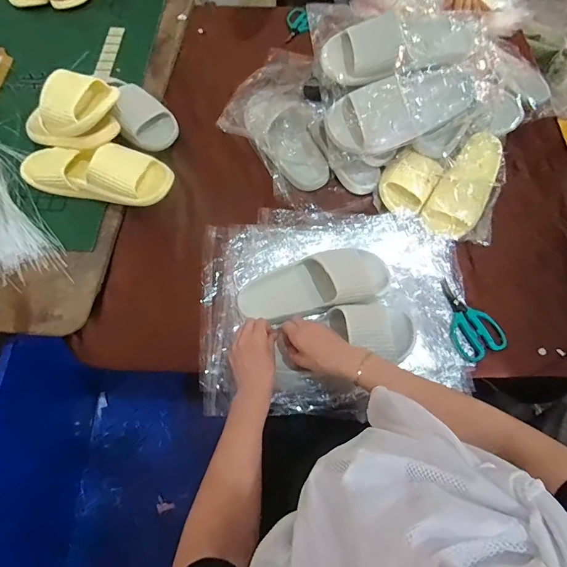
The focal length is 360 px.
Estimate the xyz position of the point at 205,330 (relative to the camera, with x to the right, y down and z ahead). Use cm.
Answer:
(-13.6, 8.1, 63.2)

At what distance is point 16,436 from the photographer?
774 mm

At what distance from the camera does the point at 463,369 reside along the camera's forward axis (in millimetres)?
613

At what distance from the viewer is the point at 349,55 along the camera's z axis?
65.9 cm

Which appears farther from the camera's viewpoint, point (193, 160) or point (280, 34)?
point (280, 34)

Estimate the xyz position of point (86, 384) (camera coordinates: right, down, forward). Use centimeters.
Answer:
(-54.9, 28.3, 101.3)

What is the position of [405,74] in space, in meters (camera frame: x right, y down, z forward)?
(0.209, -0.357, 0.621)

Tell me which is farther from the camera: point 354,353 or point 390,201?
point 390,201

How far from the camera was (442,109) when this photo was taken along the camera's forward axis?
654 mm

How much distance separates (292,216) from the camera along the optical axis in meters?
0.712

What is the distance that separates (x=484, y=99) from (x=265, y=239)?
51.6 centimetres

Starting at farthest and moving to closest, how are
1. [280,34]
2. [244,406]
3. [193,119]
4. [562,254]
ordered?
[280,34]
[193,119]
[562,254]
[244,406]

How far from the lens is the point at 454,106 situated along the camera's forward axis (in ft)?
2.135

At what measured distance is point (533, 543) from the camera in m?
0.185

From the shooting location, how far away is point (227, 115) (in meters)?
0.736

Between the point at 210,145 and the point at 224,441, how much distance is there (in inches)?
24.01

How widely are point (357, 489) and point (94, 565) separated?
1046 mm

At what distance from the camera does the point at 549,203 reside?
744 millimetres

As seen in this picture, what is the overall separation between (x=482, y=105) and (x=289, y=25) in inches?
22.39

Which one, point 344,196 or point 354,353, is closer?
point 354,353

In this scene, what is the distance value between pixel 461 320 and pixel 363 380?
0.274 metres

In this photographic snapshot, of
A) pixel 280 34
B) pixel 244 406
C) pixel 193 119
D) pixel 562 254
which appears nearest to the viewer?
pixel 244 406

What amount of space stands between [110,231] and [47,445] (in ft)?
1.872
